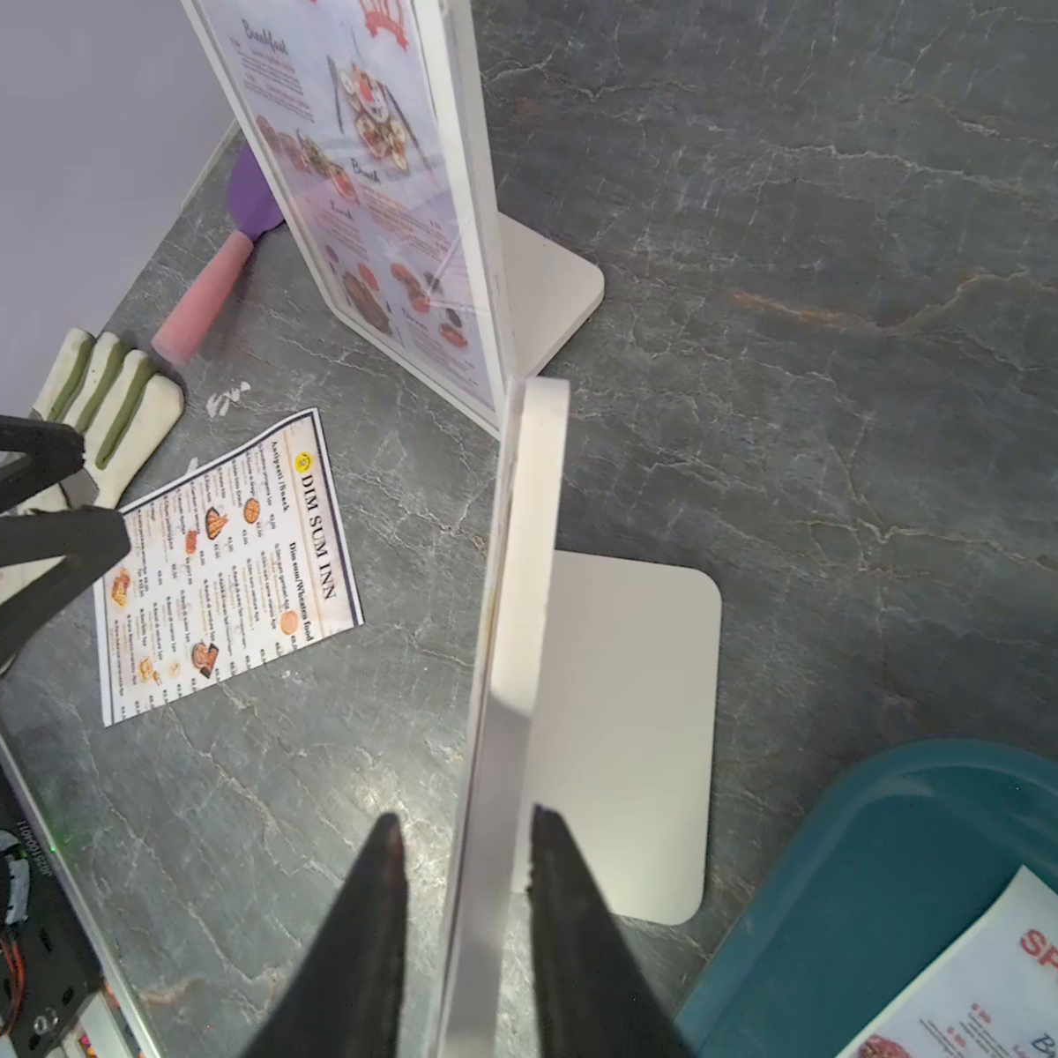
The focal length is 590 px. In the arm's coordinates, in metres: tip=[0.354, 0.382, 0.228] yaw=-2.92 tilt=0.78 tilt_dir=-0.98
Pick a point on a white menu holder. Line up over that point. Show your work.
White menu holder: at (596, 637)
Going straight down, the gripper lands at: (472, 848)
Offset right in the picture ≈ -0.005 m, ignoring height (the point only appears right of the landing spot because of the viewpoint)
Offset up in the picture ≈ 0.045 m
Picture right, in the arm's axes = (cos(yaw), sin(yaw)) = (cos(-2.92), sin(-2.92)) = (-0.976, -0.220)
Picture up, in the arm's axes = (-sin(yaw), cos(yaw)) = (0.220, -0.976)
Move = offset right × picture right + offset up × picture up = -0.005 × (-0.976, -0.220) + 0.045 × (0.220, -0.976) = (0.015, -0.043) m
Goal = tip + move = (0.354, 0.382) + (0.015, -0.043) = (0.369, 0.339) m
Distance to move = √(0.015² + (-0.043)²) = 0.046 m
Already lined up (within 0.02 m)? 0.046 ≥ 0.02, so no
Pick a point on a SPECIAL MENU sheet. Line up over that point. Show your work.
SPECIAL MENU sheet: at (226, 589)
Going straight down, the gripper lands at: (472, 848)
Offset right in the picture ≈ -0.241 m
Offset up in the picture ≈ 0.078 m
Picture right, in the arm's axes = (cos(yaw), sin(yaw)) = (cos(-2.92), sin(-2.92)) = (-0.976, -0.220)
Picture up, in the arm's axes = (-sin(yaw), cos(yaw)) = (0.220, -0.976)
Move = offset right × picture right + offset up × picture up = -0.241 × (-0.976, -0.220) + 0.078 × (0.220, -0.976) = (0.252, -0.023) m
Goal = tip + move = (0.354, 0.382) + (0.252, -0.023) = (0.606, 0.359) m
Distance to move = √(0.252² + (-0.023)²) = 0.253 m
Already lined up (within 0.02 m)? 0.253 ≥ 0.02, so no
